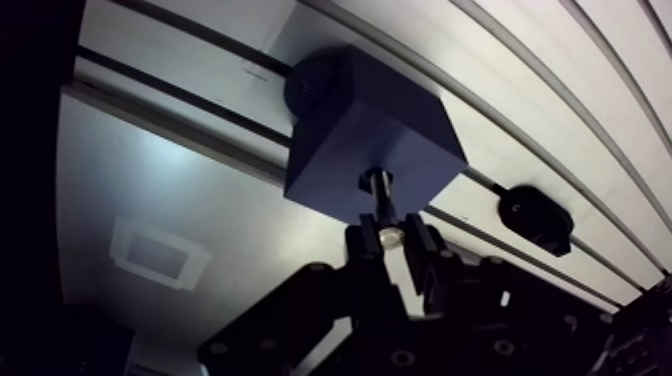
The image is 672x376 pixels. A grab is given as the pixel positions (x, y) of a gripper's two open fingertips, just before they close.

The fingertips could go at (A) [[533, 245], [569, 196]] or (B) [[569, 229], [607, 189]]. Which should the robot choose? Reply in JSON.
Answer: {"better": "A", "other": "finger_hits_object"}

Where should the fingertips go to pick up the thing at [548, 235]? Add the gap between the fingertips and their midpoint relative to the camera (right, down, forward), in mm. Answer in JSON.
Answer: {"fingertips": [[522, 242], [574, 196]], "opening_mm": 71, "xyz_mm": [213, 27, 315]}

